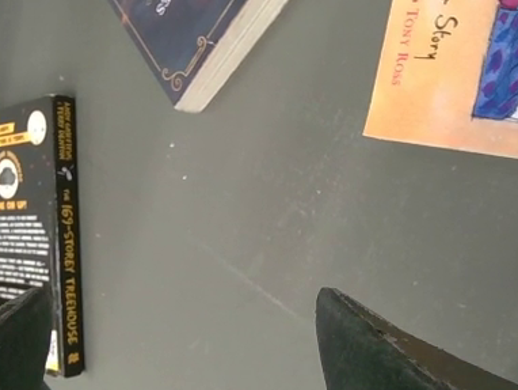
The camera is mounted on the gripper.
Query: Which way should I slide the crop box to centre the black book at (15, 237), right or left? Return JSON.
Result: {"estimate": "left"}
Query: Sorting the image centre and the black book at (15, 237) by x ascending, which comes first, the object or the centre? Return JSON.
Result: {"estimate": "the object"}
